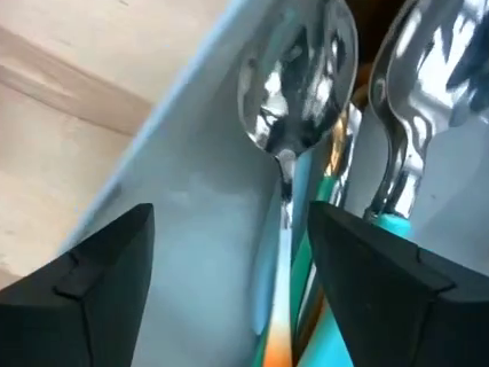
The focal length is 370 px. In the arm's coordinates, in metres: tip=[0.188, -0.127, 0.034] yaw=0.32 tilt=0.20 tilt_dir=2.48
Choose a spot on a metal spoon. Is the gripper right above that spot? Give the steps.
Metal spoon: pixel (472, 23)
Where the gripper would land: (242, 184)
Error right in the image ≈ 0.065 m
Error up in the image ≈ 0.057 m
Image right, in the arm's axes = (cos(yaw), sin(yaw)) = (cos(0.32), sin(0.32)) = (0.949, 0.315)
Image up, in the arm's axes = (-sin(yaw), cos(yaw)) = (-0.315, 0.949)
Move = error right * image right + error up * image up = 0.065 * (0.949, 0.315) + 0.057 * (-0.315, 0.949) = (0.044, 0.075) m
Target = tip + move = (0.188, -0.127) + (0.044, 0.075) = (0.232, -0.052) m
Distance to move = sqrt(0.044^2 + 0.075^2) = 0.087 m
Lined up (within 0.02 m)? 0.087 >= 0.02, so no
